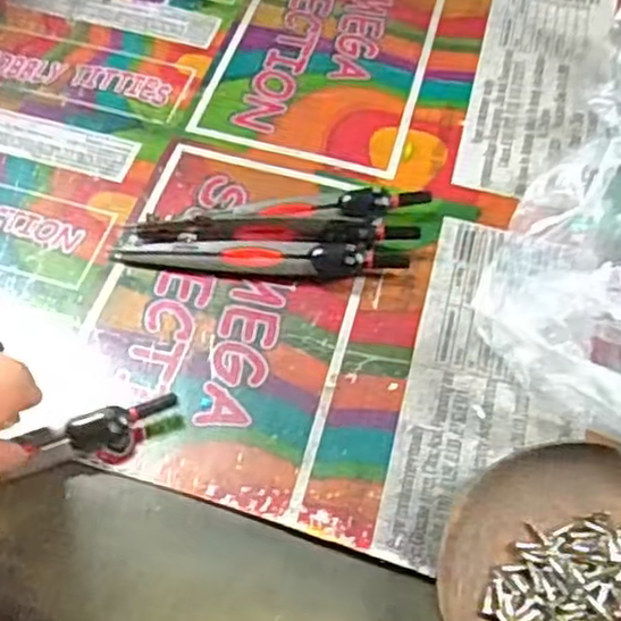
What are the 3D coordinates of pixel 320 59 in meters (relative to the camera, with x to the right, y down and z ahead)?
(0.004, -0.139, 0.457)

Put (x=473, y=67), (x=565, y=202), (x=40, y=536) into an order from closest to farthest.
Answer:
(x=40, y=536), (x=565, y=202), (x=473, y=67)

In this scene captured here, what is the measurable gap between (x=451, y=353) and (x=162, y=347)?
121mm

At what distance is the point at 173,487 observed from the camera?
29.1 cm

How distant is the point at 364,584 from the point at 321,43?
0.31 metres

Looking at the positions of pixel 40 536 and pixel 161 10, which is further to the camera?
pixel 161 10

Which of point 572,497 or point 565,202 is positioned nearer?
point 572,497

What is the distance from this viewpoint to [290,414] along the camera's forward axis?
315 mm

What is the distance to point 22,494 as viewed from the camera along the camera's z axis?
27.6 centimetres

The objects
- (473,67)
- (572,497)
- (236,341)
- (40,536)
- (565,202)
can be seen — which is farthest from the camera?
(473,67)

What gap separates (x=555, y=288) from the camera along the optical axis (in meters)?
0.32

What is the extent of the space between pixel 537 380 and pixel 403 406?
2.00 inches

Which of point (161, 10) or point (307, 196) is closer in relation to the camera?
point (307, 196)

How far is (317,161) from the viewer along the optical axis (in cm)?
40.6

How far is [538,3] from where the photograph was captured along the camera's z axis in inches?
20.04

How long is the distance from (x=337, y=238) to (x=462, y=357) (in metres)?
0.07

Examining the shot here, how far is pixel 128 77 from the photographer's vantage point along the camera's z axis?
43.1 cm

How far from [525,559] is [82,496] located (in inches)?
6.23

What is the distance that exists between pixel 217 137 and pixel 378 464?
7.68 inches

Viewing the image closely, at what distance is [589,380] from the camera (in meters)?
0.31

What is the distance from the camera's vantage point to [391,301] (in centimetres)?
35.8

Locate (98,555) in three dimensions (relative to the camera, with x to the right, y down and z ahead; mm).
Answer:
(-75, 87, 270)

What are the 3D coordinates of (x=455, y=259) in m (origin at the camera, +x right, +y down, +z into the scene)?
(0.064, -0.022, 0.375)
